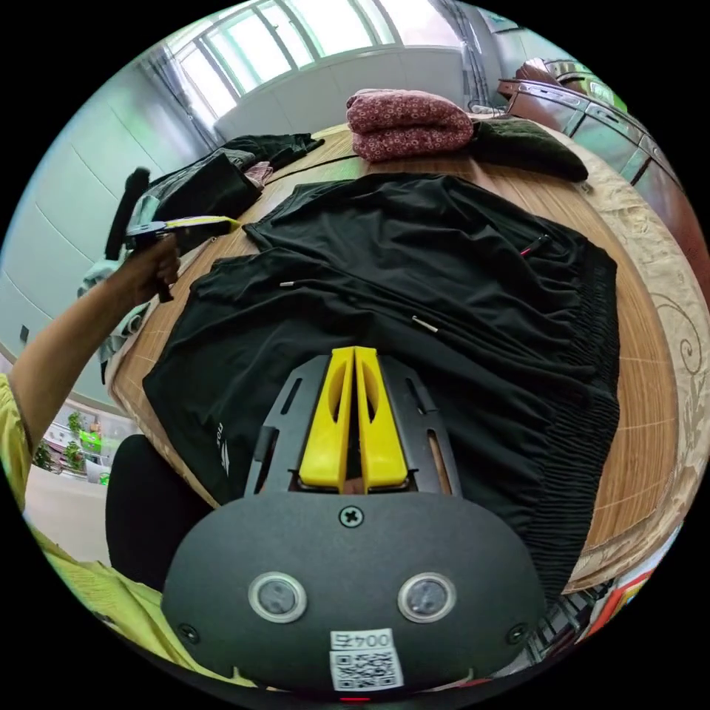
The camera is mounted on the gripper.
**what is distance of pixel x=435, y=268 to the camera
In m, please. Number only.**
0.234

**what is distance of pixel x=264, y=242 to the camera
In m, please. Number only.**
0.399

**what is distance of pixel x=190, y=278 to the camera
In m, please. Number only.**
0.530

**what is distance of pixel x=202, y=452 to the camera
In m, please. Number only.**
0.250

